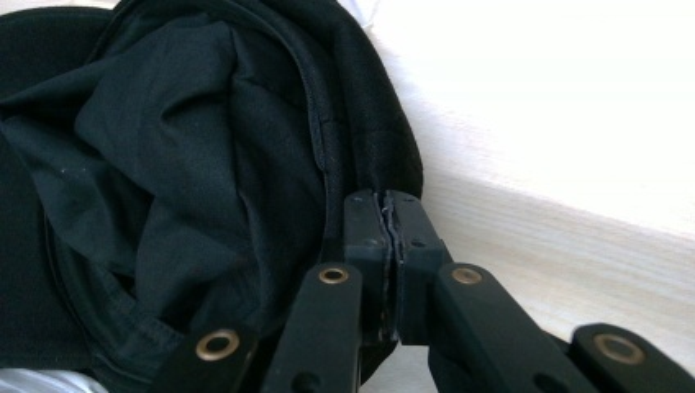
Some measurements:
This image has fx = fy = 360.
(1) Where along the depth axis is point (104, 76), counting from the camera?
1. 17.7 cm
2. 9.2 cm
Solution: 1.
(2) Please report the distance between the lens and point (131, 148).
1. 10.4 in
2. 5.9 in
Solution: 2.
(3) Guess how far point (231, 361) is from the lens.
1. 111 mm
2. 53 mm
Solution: 2.
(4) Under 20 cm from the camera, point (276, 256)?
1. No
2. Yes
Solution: 2.
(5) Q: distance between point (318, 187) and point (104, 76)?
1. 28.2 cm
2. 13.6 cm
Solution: 2.
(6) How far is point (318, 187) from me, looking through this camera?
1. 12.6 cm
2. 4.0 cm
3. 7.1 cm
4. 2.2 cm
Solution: 1.
